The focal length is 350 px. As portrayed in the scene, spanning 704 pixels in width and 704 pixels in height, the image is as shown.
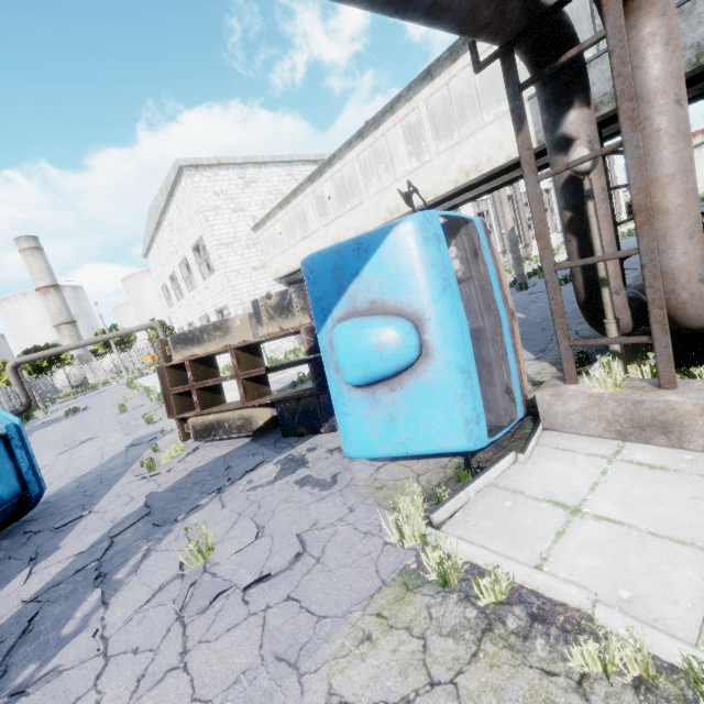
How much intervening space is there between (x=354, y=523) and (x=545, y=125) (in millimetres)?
5770

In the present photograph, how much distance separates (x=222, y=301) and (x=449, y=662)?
810 inches

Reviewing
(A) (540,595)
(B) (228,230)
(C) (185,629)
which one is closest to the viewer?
(A) (540,595)

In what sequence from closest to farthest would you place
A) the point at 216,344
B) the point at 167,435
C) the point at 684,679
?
the point at 684,679 < the point at 216,344 < the point at 167,435

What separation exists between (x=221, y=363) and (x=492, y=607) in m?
25.0

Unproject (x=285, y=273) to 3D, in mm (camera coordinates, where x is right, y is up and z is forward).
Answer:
(-3654, 4319, 19328)

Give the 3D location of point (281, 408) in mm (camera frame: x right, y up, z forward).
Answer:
(-1561, -1247, 7746)

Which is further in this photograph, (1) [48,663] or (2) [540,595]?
(1) [48,663]

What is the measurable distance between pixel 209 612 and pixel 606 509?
4.07 m

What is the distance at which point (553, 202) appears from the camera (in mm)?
41469

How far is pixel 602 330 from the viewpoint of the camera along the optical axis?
5.29 metres

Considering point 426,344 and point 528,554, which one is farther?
point 426,344

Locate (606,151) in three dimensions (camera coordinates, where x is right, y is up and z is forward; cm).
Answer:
(265, 209, 366)

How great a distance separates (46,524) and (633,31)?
12.0 meters

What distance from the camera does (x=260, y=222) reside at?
19344 mm

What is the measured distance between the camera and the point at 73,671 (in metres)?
3.41

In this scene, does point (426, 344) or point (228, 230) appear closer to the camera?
point (426, 344)

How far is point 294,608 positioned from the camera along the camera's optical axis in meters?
3.34

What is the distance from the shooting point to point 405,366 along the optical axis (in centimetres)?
397

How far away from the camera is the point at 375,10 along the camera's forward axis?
9.68ft

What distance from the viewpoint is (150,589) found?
4.18m

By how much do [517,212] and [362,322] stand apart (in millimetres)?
39397

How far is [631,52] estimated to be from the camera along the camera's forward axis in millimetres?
3865
